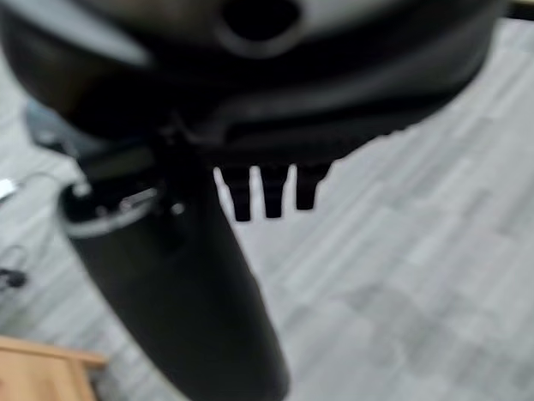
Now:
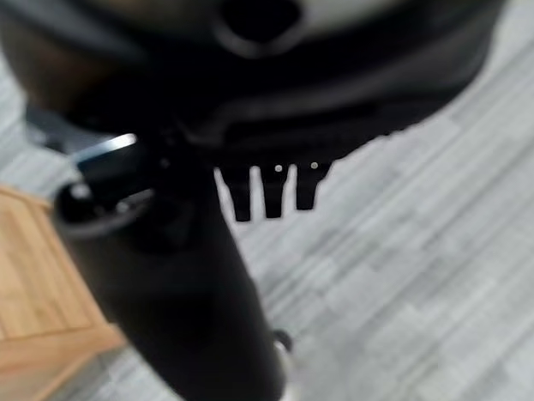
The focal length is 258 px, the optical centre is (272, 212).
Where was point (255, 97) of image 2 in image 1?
on the gripper
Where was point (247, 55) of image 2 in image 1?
on the gripper
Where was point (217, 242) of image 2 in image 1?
on the gripper
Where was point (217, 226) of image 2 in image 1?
on the gripper
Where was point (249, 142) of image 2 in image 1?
on the gripper
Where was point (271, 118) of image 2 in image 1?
on the gripper
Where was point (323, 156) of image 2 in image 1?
on the gripper
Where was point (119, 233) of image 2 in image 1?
on the gripper
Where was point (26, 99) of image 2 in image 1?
on the gripper
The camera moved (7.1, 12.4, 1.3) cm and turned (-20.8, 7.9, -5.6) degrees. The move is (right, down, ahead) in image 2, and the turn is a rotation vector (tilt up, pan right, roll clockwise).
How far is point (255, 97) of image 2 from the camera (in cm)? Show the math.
Same point in image 1: it moves with the camera, so can't triangulate
Depth: about 4.9 cm
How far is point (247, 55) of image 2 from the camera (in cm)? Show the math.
Same point in image 1: it moves with the camera, so can't triangulate
Depth: about 4.3 cm
